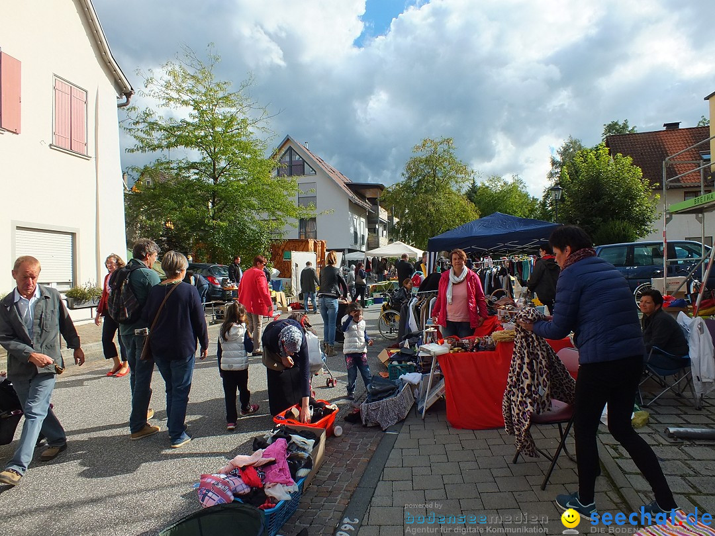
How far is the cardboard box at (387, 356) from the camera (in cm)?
719.5
